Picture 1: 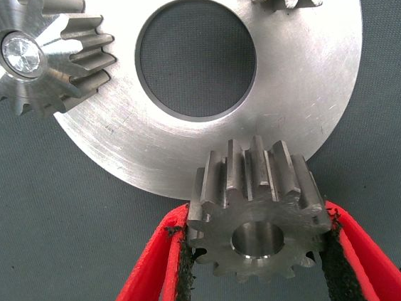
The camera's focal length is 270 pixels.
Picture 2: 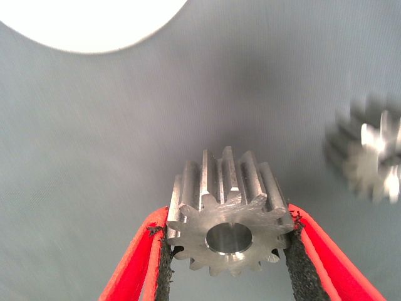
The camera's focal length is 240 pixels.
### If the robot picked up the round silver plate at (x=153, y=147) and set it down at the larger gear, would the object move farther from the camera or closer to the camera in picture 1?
Closer.

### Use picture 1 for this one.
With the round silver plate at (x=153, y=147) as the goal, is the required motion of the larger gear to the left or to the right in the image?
Left.

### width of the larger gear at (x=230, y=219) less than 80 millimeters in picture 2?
Yes.

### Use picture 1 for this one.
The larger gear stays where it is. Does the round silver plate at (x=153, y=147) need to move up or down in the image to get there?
Down.

